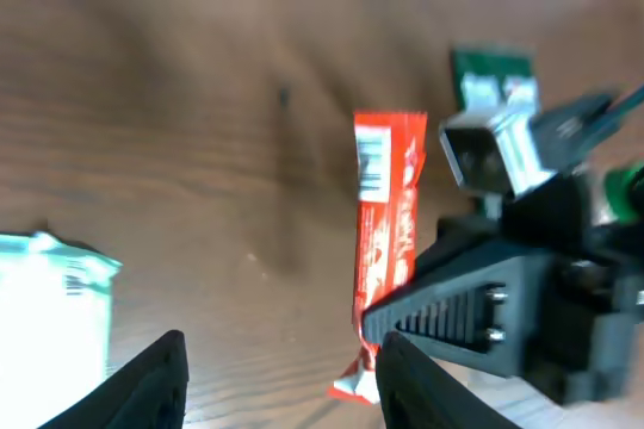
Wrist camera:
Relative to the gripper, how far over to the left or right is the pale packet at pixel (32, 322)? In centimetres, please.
14.3 centimetres to the left.

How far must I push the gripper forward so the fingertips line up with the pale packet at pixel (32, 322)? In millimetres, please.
Roughly 102 millimetres.

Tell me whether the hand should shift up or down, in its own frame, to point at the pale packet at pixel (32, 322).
Down.

